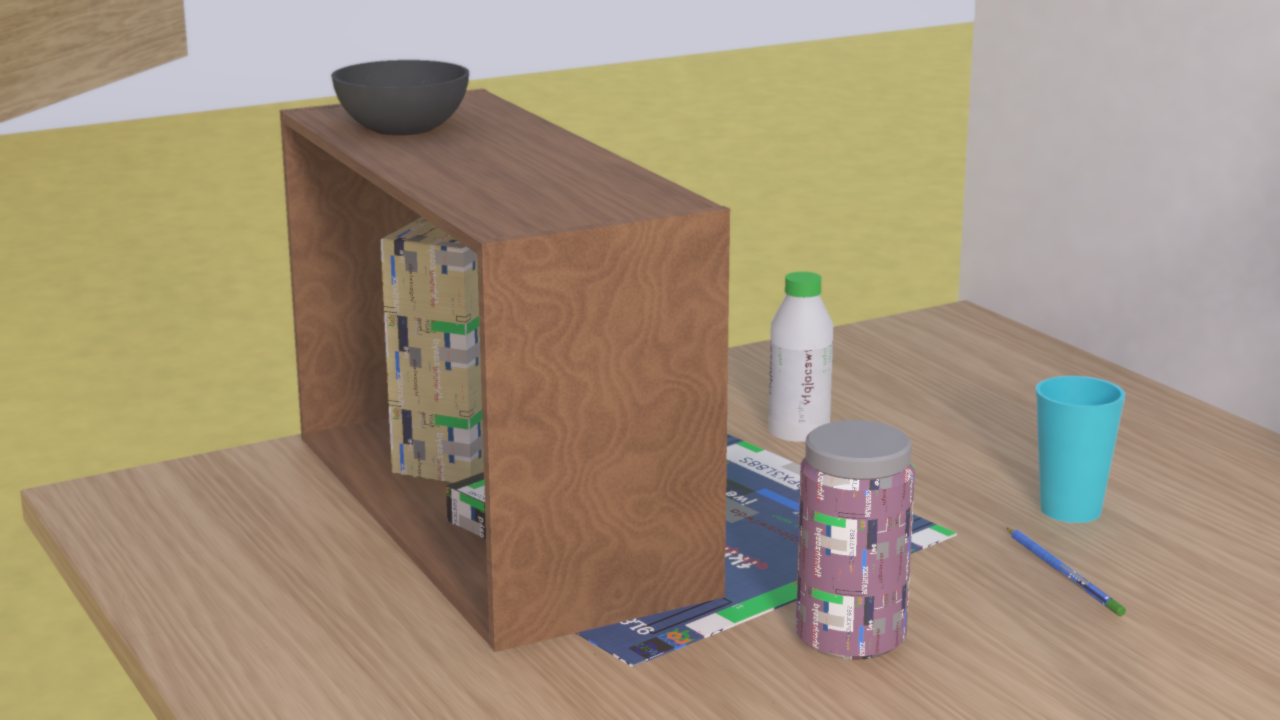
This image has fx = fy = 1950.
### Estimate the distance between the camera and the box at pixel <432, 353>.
1.48 m

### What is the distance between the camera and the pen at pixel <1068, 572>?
1.38 m

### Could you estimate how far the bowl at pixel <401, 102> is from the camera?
1.41 m

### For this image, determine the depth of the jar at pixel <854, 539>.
1.24 m

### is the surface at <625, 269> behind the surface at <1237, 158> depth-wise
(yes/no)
no

